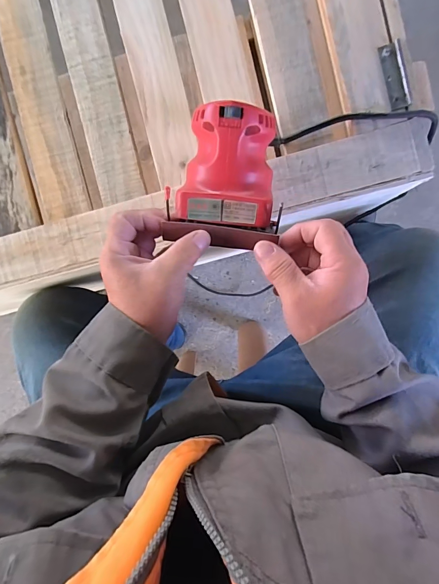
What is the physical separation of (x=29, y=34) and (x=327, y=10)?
0.382 metres

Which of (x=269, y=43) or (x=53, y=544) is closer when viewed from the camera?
(x=53, y=544)

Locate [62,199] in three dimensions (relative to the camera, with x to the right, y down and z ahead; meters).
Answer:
(-0.211, -0.124, 0.456)

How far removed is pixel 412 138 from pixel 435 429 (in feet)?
1.039

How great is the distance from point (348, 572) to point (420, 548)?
0.123 ft

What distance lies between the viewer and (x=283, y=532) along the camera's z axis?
0.595ft

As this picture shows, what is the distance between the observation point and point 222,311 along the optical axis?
98.9 centimetres

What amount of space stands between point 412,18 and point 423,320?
1016 millimetres

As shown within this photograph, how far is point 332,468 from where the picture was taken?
0.228 m

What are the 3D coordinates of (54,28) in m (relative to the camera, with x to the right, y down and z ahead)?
(-0.219, -0.350, 0.451)

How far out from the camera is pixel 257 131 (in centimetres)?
30.6

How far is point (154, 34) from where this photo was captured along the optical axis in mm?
430

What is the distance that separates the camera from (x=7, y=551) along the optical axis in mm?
177

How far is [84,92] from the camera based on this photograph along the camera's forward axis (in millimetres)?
447

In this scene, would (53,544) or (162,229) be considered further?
(162,229)

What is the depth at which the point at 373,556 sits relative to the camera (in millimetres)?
172

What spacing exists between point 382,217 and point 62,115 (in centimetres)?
79.4

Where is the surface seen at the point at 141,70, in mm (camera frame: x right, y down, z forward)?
(-100, -284, 435)

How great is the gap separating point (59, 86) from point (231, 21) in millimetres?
238

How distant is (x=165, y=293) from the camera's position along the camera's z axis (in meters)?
0.302

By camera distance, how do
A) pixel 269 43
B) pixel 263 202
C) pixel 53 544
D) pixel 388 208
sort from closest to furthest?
pixel 53 544, pixel 263 202, pixel 269 43, pixel 388 208

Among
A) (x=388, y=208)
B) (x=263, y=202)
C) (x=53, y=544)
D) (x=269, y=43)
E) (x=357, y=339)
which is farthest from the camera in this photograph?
(x=388, y=208)

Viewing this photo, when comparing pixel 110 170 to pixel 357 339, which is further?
pixel 110 170
